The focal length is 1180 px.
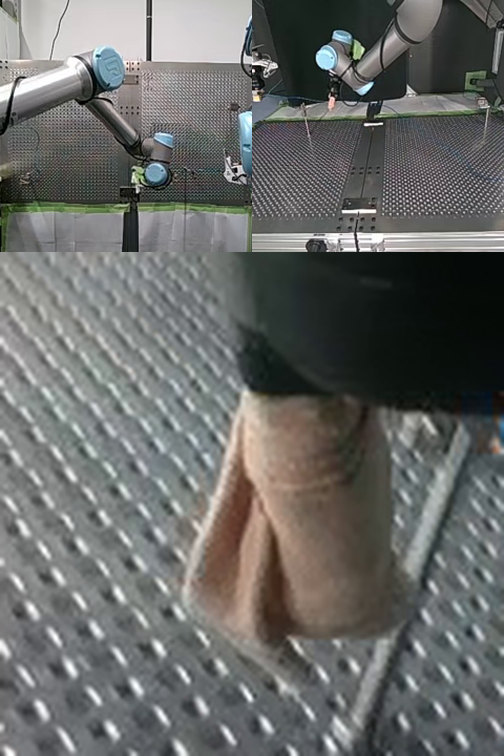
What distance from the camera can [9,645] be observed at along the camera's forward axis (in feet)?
1.219

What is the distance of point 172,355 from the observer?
0.556 metres

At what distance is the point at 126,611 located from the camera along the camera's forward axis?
1.294ft

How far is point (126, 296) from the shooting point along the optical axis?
1.969ft

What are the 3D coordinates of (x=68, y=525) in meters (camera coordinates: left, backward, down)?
(0.063, -0.430, 0.008)

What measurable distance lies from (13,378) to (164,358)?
7.3 cm

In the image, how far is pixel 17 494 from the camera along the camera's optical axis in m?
0.438

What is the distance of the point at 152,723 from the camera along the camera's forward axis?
35.7cm

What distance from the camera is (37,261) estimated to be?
24.05 inches

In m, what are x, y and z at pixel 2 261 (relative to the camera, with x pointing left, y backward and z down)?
(0.116, -0.597, -0.115)

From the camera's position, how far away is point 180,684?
0.374 m

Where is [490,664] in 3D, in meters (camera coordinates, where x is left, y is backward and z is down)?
(-0.082, -0.405, 0.057)

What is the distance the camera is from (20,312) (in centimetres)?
56.1
